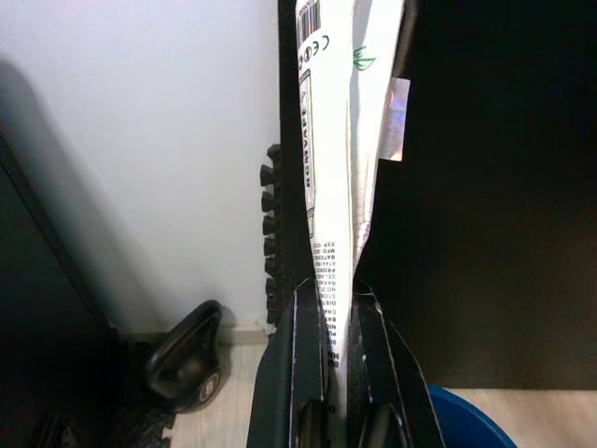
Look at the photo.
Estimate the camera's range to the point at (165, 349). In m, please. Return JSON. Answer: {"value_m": 0.697}
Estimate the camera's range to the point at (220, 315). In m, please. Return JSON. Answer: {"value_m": 0.824}
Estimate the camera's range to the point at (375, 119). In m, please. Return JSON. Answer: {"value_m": 0.085}
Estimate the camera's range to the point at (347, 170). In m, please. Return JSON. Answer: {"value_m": 0.083}
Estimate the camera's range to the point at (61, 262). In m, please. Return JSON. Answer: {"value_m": 0.613}
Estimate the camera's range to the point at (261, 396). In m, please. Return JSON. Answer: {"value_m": 0.069}
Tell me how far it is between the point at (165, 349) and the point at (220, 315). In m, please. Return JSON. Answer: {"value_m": 0.152}
